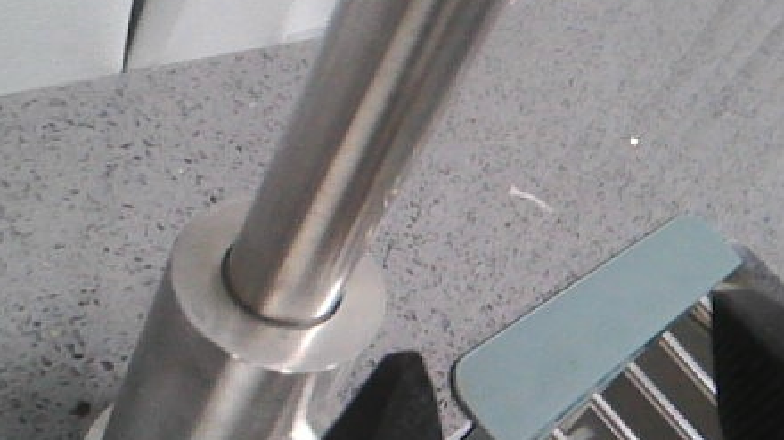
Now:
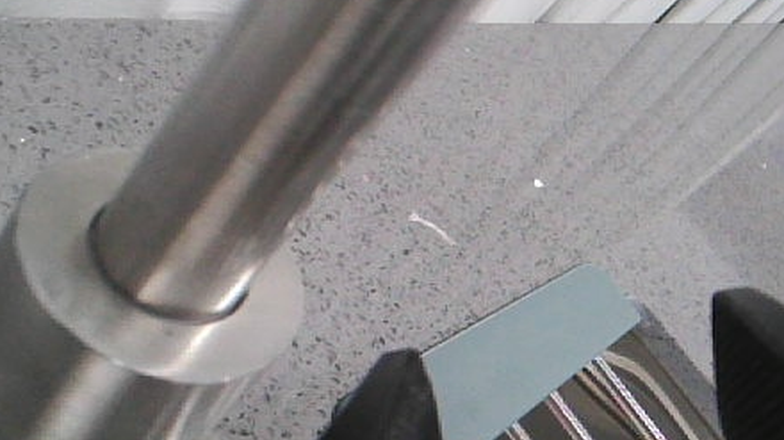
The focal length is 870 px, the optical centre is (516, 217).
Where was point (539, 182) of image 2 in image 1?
[635, 140]
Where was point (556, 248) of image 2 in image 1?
[654, 202]
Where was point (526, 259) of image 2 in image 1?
[623, 216]
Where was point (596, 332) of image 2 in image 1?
[696, 277]
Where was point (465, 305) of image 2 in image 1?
[565, 267]
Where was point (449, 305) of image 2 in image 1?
[550, 268]
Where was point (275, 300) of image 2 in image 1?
[362, 303]
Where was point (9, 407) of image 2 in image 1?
[185, 396]
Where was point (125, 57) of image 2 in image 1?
[254, 85]
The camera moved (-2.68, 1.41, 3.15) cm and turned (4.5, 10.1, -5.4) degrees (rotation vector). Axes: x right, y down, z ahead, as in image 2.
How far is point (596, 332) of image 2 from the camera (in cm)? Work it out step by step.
Match in image 1: (696, 277)
Lens distortion: small
Without the rotation = (696, 277) rotated by (-4.5, -10.1, 5.4) degrees = (532, 354)
Shift in x = 532 - 596 = -64 px
Pixels from centre = 532 - 516 = 16 px
Depth = (focal length · move right - pixels from centre · move ahead) / shift = (870 · (-2.68) - 16 · 3.15) / (-64) = (-2331.6 - 50.4) / (-64) = -2382 / (-64) = 37.2 cm
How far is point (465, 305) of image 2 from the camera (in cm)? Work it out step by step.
Match in image 1: (565, 267)
Lens distortion: small
Without the rotation = (565, 267) rotated by (-4.5, -10.1, 5.4) degrees = (403, 334)
Shift in x = 403 - 465 = -62 px
Pixels from centre = 403 - 516 = -113 px
Depth = (focal length · move right - pixels from centre · move ahead) / shift = (870 · (-2.68) - (-113) · 3.15) / (-62) = (-2331.6 - (-355.95)) / (-62) = -1975.65 / (-62) = 31.9 cm
